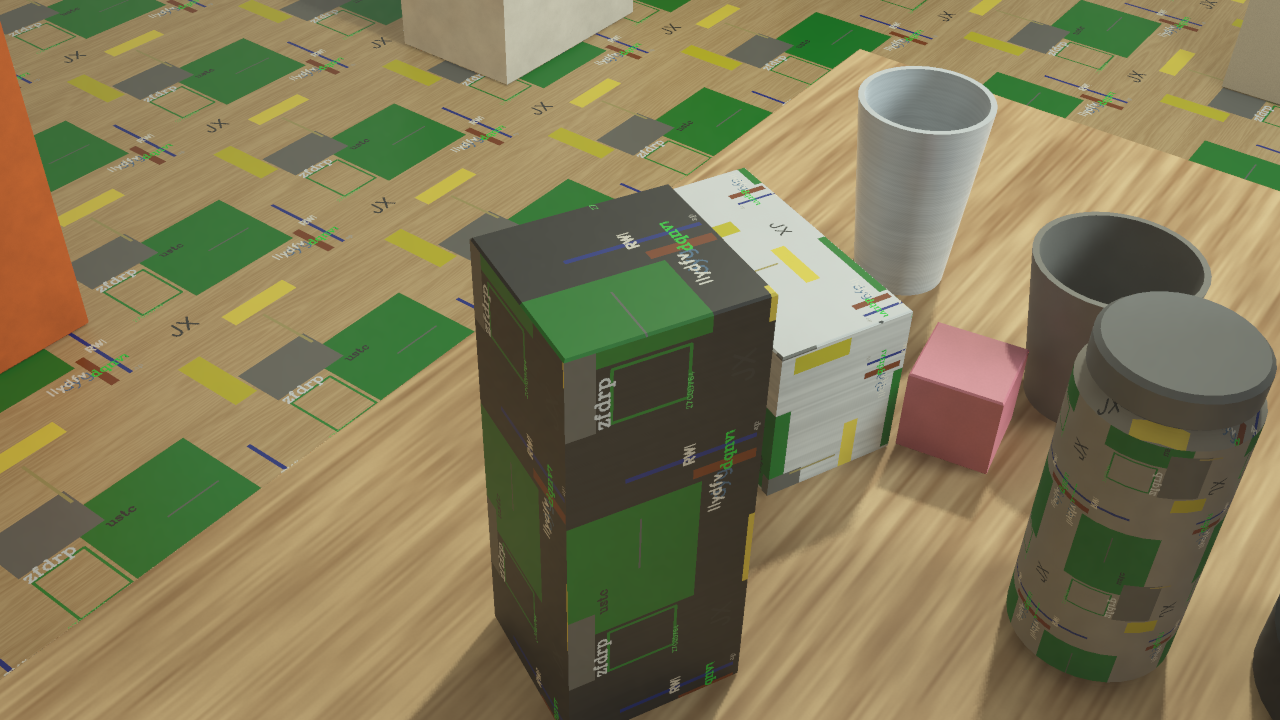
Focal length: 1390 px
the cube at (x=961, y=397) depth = 23.5 in.
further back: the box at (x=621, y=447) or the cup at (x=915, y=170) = The cup.
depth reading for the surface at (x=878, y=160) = 26.3 in.
